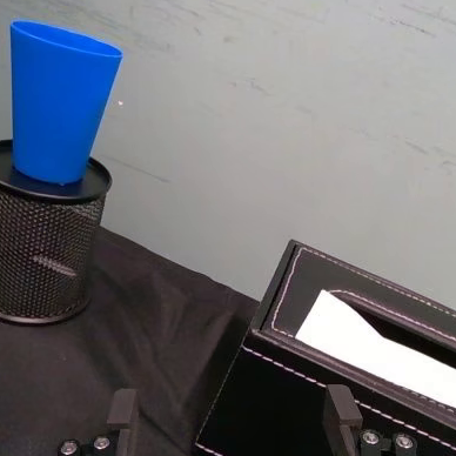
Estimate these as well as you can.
**Question:** Does the blue cup surpass 3 centimeters in width? Format: JSON
**Answer:** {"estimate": true}

**Question:** Give me the depth of the blue cup. Measure in cm. Roughly is fine. Format: JSON
**Answer:** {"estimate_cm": 24}

**Question:** Determine the length of the blue cup. Measure in cm. Roughly is fine. Format: JSON
**Answer:** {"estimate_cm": 10}

